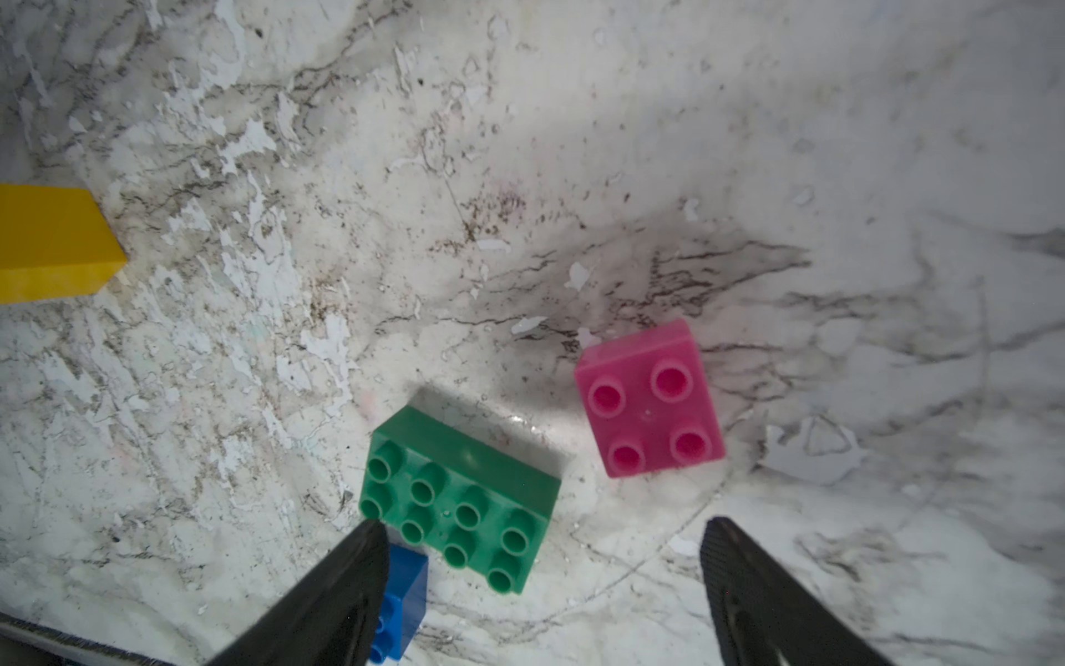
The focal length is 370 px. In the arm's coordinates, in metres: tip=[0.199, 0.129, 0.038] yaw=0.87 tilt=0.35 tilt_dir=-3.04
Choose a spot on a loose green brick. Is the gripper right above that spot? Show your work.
Loose green brick: at (461, 501)
Going straight down, the gripper lands at: (563, 464)
Gap right in the picture ≈ -0.027 m
Gap up in the picture ≈ -0.003 m
Picture right, in the arm's axes = (cos(yaw), sin(yaw)) = (cos(0.87), sin(0.87)) = (0.645, 0.764)
Picture up, in the arm's axes = (-sin(yaw), cos(yaw)) = (-0.764, 0.645)
Move = gap right × picture right + gap up × picture up = -0.027 × (0.645, 0.764) + (-0.003) × (-0.764, 0.645) = (-0.015, -0.023) m
Goal = tip + move = (0.199, 0.129) + (-0.015, -0.023) = (0.184, 0.106) m
Distance to move = √((-0.015)² + (-0.023)²) = 0.027 m
Lined up (within 0.02 m)? 0.027 ≥ 0.02, so no
